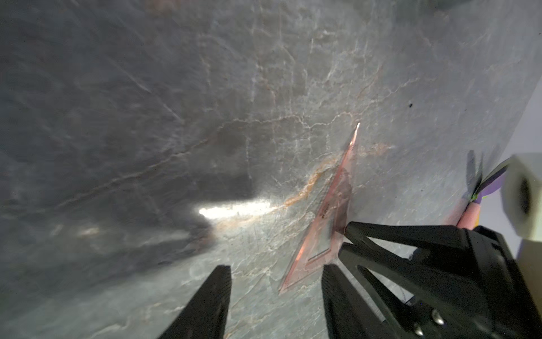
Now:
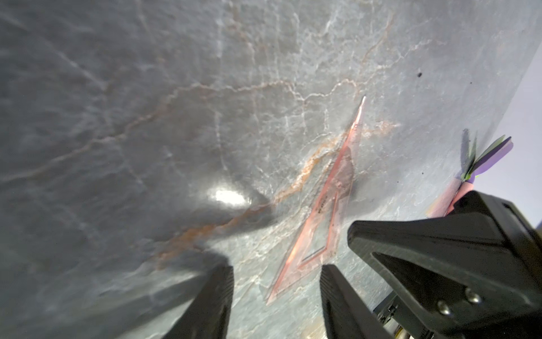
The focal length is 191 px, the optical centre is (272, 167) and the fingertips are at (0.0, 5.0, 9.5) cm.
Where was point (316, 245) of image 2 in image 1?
[320, 247]
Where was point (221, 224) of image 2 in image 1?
[244, 219]
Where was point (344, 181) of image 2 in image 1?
[344, 193]
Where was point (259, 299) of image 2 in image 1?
[269, 290]
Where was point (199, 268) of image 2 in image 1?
[225, 253]
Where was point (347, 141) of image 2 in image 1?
[345, 159]
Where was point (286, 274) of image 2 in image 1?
[295, 270]
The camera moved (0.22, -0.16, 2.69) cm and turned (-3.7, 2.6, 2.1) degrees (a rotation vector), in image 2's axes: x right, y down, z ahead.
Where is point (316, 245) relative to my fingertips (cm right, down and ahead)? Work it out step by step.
Match in image 1: (320, 247)
Lens distortion: small, but non-square pixels can throw off triangulation
Depth by eye ≈ 14.0 cm
Right of the camera ≈ 3.2 cm
Down from the camera ≈ 5.4 cm
Offset = (right, down, depth) − fingertips = (3.2, 5.4, 14.0) − (0.0, 5.0, 9.5) = (3.2, 0.4, 4.5) cm
Between the fingers? no
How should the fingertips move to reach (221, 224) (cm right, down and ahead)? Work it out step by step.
Match in image 1: (244, 219)
Lens distortion: small
Without the rotation = (244, 219) rotated by (3.7, -2.6, -2.1) degrees = (237, 207)
Disparity in y = 207 − 224 = -17 px
Pixels from centre = 207 − 167 = 40 px
Depth = (focal length × move down − pixels from centre × move ahead) ÷ disparity = (191 × (-0.16) − 40 × 2.69) ÷ (-17) = (-30.56 − 107.6) ÷ (-17) = -138.16 ÷ (-17) = 8.1 cm
Right of the camera = (x − centre x) × depth ÷ focal length = (221 − 272) × 8.1 ÷ 191 = -2.2 cm
Down from the camera = (y − centre y) × depth ÷ focal length = (224 − 167) × 8.1 ÷ 191 = 2.4 cm
Offset = (right, down, depth) − fingertips = (-2.2, 2.4, 8.1) − (0.0, 5.0, 9.5) = (-2.2, -2.6, -1.4) cm
Between the fingers? no
